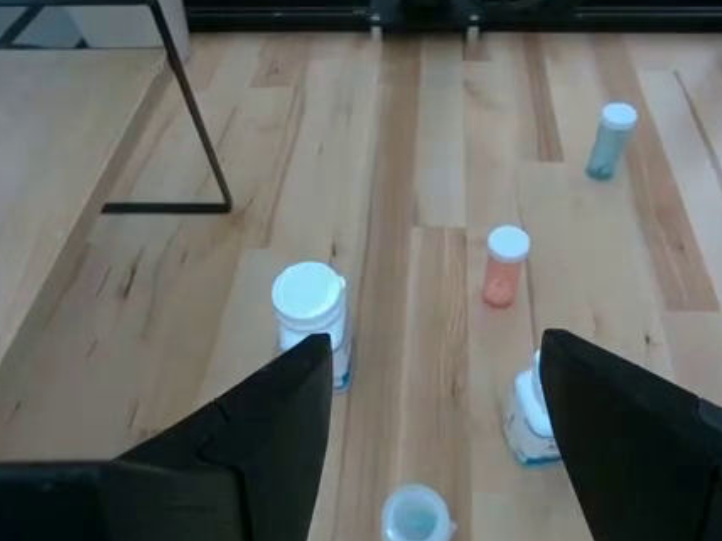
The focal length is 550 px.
1. Would pushing the reddish bottle near (508, 240) toward the gripper mean moving it leftward in the camera's view?
yes
2. Reading the photo row by row from the bottom, which of the white bottle near (309, 287) or the blue-labelled bottle near (618, 113) would you reach first?
the white bottle
3. Would a rightward sideways sweep of the gripper, in the camera's view, be the direction that could clip the reddish bottle near (508, 240)?
yes
4. If a card slides sideways across the lens and the white bottle near (309, 287) is still visible after the blue-labelled bottle near (618, 113) is hidden, which side did the card come from, left or right?
right
5. Suppose the picture is spun 180°: on which side of the blue-labelled bottle near (618, 113) does the white bottle near (309, 287) land, left or right?
right
